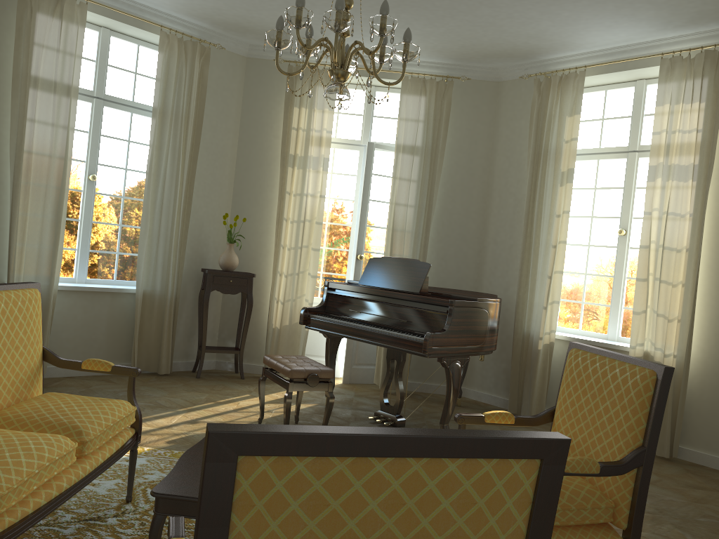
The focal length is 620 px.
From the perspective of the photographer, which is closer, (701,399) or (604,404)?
(604,404)

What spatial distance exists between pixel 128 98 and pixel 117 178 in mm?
826

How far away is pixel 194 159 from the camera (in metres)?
6.39

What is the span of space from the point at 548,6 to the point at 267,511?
508 centimetres

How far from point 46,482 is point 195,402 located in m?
3.10

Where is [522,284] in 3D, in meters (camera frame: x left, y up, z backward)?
(-1.62, -0.15, -6.22)

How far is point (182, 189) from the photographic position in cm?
631

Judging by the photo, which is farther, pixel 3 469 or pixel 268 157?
pixel 268 157

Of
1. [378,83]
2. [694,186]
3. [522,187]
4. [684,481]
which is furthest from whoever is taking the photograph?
[378,83]

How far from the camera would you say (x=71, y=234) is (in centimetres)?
610

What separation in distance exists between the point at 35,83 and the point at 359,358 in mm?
4129

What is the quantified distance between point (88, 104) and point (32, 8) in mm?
1032

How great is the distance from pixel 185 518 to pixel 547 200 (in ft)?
14.8

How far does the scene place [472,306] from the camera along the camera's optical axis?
15.7 ft

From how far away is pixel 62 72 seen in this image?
17.9ft

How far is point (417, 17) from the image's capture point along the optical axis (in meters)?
5.58

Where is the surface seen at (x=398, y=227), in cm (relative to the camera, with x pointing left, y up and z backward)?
(-42, 45, -666)

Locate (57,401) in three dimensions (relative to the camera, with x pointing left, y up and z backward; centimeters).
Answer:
(139, -61, -286)

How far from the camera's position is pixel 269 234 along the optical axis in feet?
22.7

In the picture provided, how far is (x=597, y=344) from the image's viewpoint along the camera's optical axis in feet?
19.0

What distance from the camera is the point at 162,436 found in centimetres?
437

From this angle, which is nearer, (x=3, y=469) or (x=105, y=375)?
(x=3, y=469)

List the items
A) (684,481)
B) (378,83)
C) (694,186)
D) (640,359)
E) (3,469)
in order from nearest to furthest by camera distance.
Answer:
(3,469)
(640,359)
(684,481)
(694,186)
(378,83)
